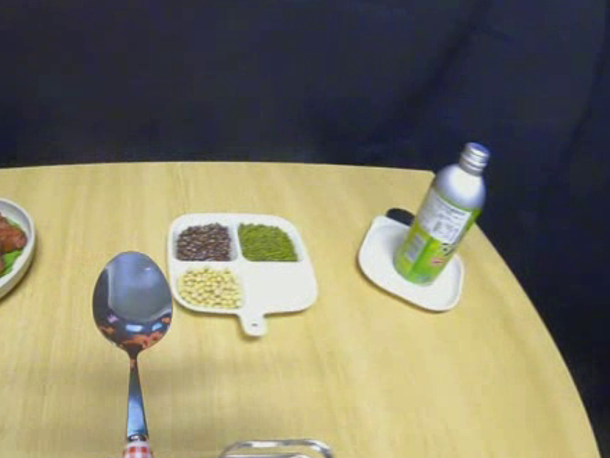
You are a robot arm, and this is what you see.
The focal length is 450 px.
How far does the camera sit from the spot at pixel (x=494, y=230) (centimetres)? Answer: approx. 101.3 cm
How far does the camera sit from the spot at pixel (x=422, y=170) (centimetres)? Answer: approx. 79.4 cm
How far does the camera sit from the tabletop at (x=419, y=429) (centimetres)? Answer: approx. 38.2 cm
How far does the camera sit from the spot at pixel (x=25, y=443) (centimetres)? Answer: approx. 27.2 cm
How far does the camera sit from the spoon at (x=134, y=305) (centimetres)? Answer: approx. 17.8 cm
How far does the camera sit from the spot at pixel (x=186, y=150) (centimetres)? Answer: approx. 70.5 cm
